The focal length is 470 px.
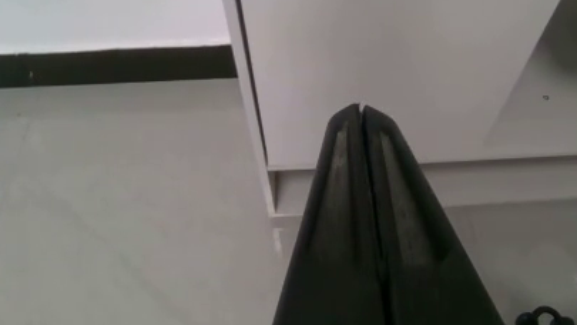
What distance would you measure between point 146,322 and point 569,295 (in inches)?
17.56

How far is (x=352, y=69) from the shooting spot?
33.8cm

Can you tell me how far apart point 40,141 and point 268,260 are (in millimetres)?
324

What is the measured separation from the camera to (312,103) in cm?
36.8

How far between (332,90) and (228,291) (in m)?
0.26

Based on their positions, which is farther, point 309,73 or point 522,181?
point 522,181

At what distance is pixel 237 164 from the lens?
0.57 meters

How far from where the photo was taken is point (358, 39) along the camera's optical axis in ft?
1.03

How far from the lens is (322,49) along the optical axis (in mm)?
320

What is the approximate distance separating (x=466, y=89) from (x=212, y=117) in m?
0.34

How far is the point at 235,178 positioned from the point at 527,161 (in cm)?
35.5

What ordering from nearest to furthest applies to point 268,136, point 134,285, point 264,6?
point 264,6 → point 268,136 → point 134,285

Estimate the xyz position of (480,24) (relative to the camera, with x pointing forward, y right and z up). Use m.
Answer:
(0.308, 0.133, 0.095)

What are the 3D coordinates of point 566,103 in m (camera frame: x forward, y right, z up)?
(0.449, 0.282, 0.060)

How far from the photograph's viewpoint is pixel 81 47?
58.5 centimetres

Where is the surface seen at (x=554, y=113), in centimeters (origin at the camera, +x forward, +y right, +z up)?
(44.6, 26.8, 4.9)

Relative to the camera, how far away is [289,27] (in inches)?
11.89

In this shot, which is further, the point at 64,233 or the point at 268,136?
the point at 64,233

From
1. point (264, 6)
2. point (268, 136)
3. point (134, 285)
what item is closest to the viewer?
point (264, 6)

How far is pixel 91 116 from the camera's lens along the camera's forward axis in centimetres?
60.8

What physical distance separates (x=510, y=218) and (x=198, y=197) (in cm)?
36.6

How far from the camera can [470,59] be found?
0.34 metres

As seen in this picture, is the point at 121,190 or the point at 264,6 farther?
the point at 121,190
